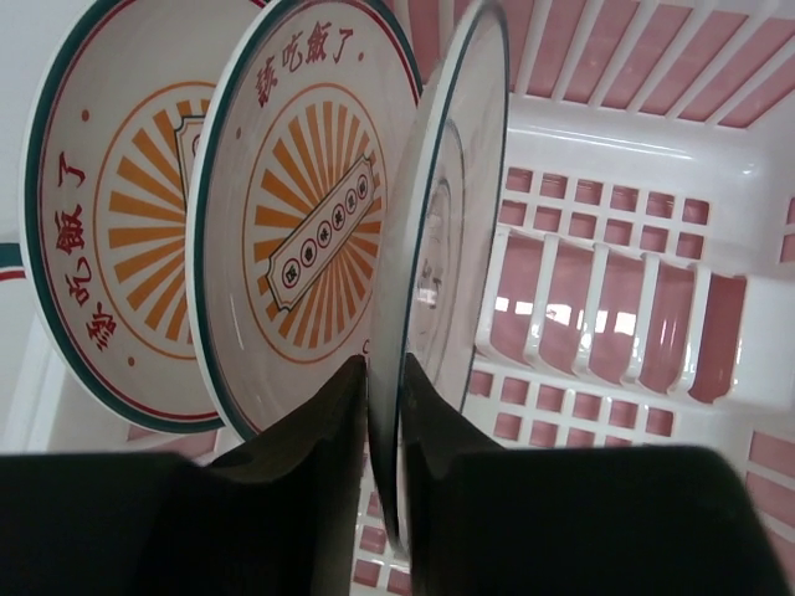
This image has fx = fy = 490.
From the jaws, how far left or right is the plate at 126,92 (inches)?

left 3.2

How far ahead of the fingertips is the plate at 126,92, measured along the gripper's pointing direction (inches)? Number only.

2.7

